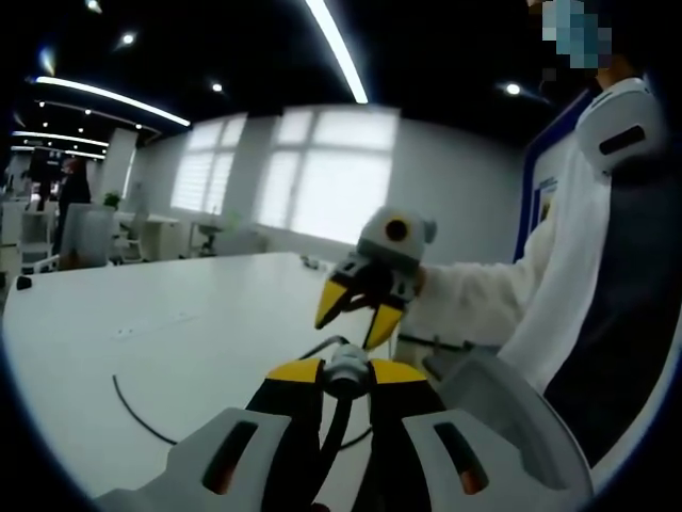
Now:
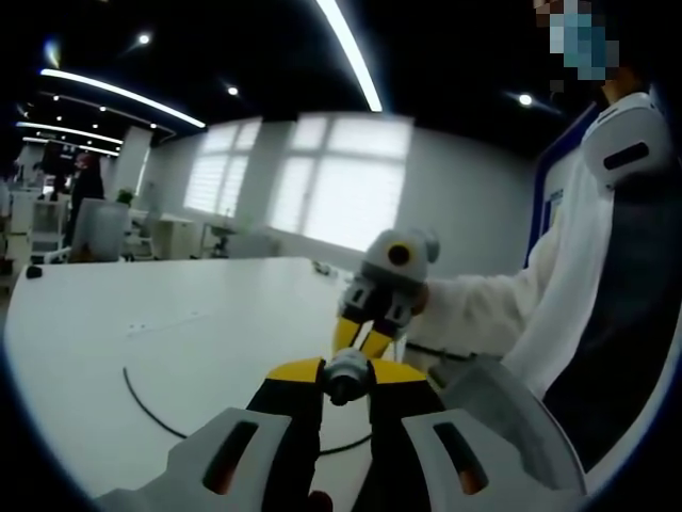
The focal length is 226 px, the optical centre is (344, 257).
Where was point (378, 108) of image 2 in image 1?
[364, 100]
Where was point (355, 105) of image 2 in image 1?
[340, 97]
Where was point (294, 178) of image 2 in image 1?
[281, 173]
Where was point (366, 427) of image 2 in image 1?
[364, 425]
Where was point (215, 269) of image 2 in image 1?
[204, 268]
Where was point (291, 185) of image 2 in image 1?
[277, 180]
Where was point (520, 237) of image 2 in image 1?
[510, 226]
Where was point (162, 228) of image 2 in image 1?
[150, 230]
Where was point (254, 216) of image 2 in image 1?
[241, 212]
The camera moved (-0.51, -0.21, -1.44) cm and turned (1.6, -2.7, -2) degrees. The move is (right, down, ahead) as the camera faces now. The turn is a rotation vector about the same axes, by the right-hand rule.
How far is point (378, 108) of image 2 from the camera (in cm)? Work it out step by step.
Same point in image 1: (364, 100)
Lens distortion: too large to triangulate
Depth by eye ≈ 205.0 cm
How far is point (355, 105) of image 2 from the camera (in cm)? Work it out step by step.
Same point in image 1: (340, 97)
Lens distortion: too large to triangulate
Depth by eye ≈ 243.1 cm
